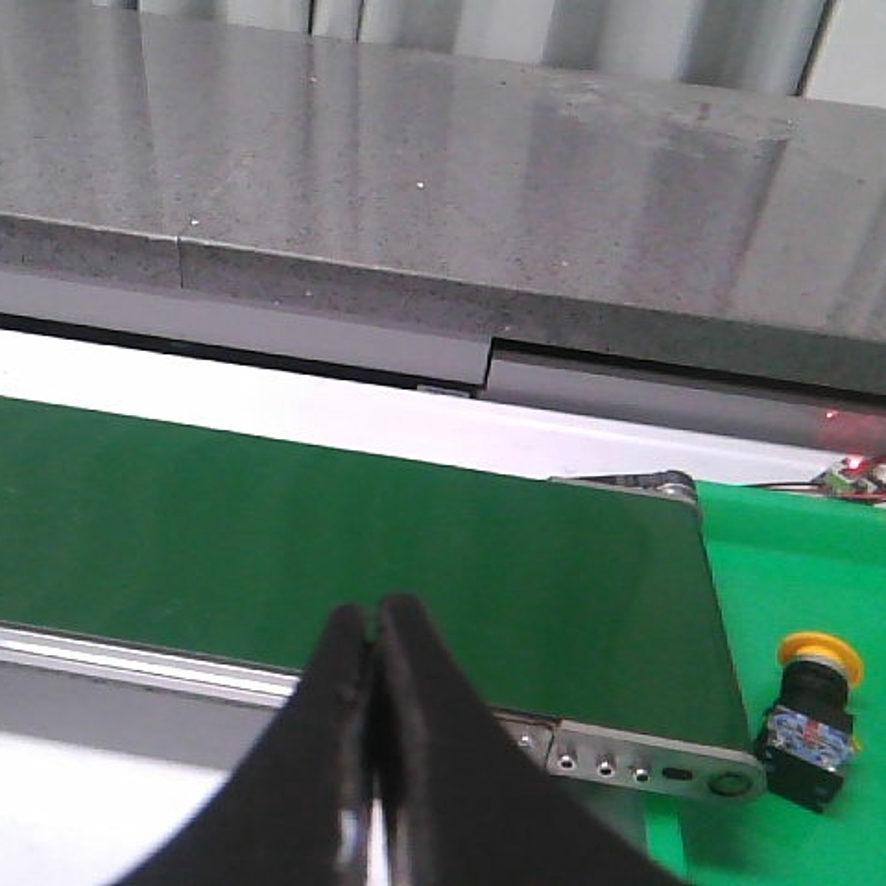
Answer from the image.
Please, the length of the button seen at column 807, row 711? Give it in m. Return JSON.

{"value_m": 0.081}

